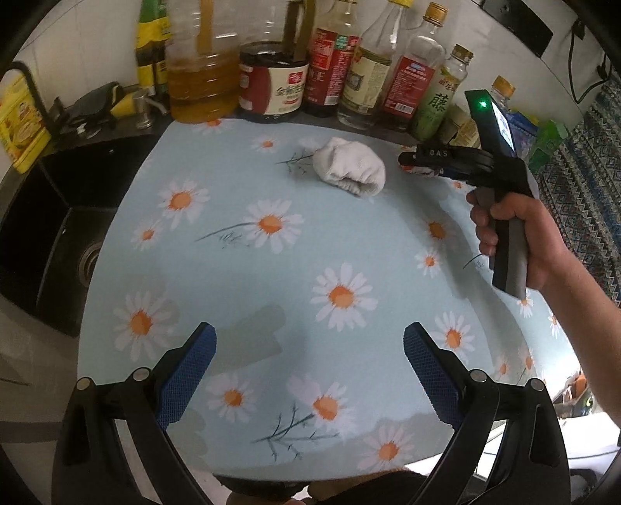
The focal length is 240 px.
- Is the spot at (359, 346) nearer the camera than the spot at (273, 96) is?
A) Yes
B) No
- A
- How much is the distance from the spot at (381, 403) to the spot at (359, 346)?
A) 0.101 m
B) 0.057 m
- B
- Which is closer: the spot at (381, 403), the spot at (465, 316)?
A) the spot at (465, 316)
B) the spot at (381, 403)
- B
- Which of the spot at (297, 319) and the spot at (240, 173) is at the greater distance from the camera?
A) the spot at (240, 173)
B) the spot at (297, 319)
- A
